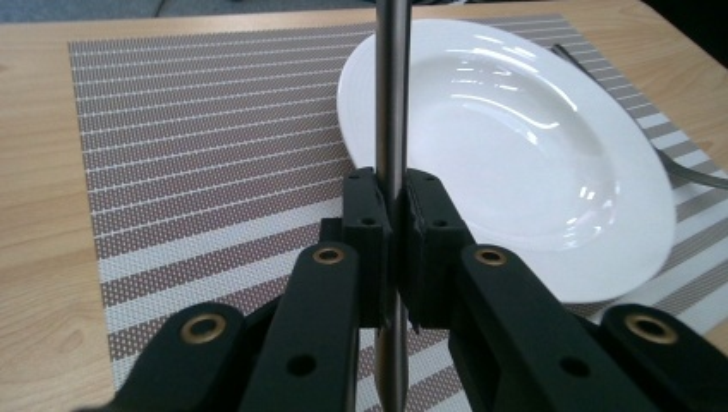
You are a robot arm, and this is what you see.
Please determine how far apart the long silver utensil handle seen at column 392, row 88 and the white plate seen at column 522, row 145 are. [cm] 19.2 centimeters.
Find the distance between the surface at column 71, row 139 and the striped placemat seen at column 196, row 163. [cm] 6.2 centimeters.
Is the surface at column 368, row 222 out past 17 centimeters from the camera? No.
